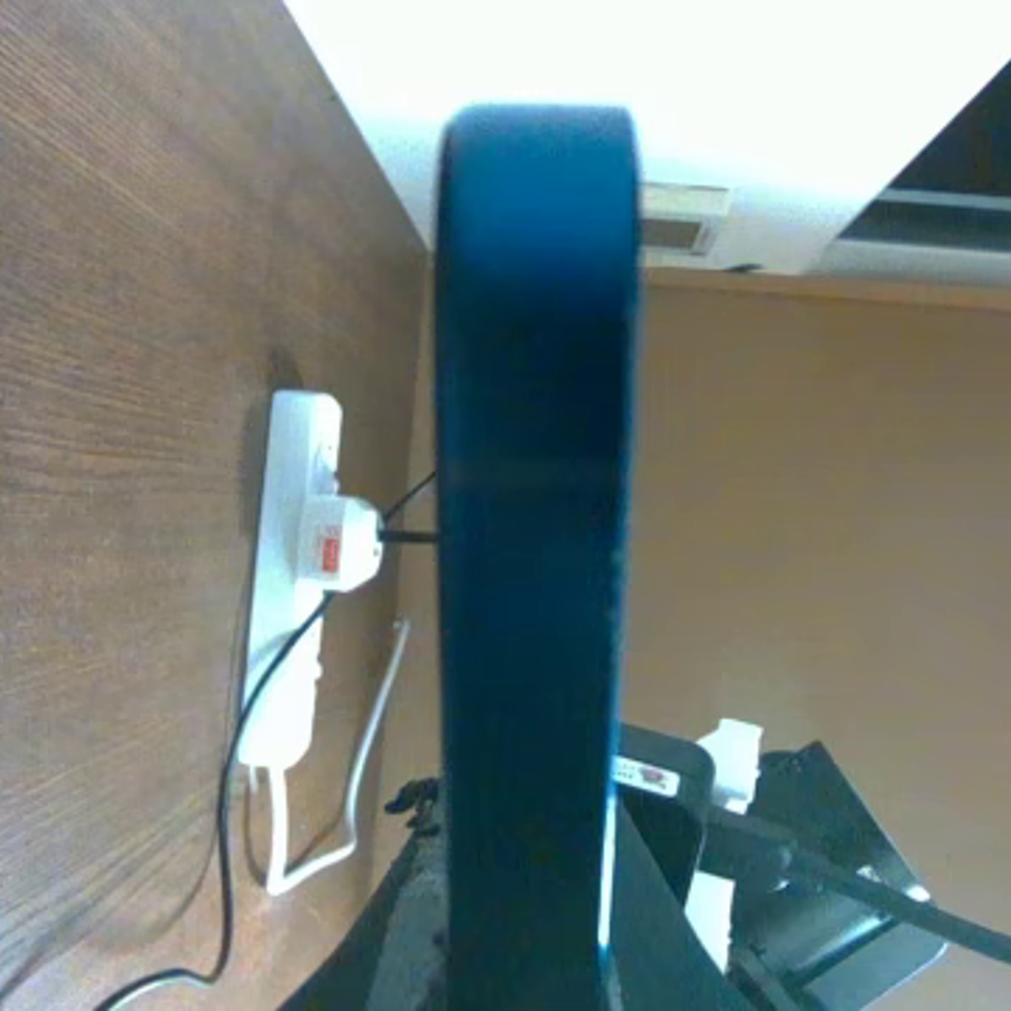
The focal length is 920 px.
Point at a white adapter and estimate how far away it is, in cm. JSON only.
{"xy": [321, 523], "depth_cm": 47.5}
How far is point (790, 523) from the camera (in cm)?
88.5
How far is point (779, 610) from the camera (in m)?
0.88
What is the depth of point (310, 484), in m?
0.49
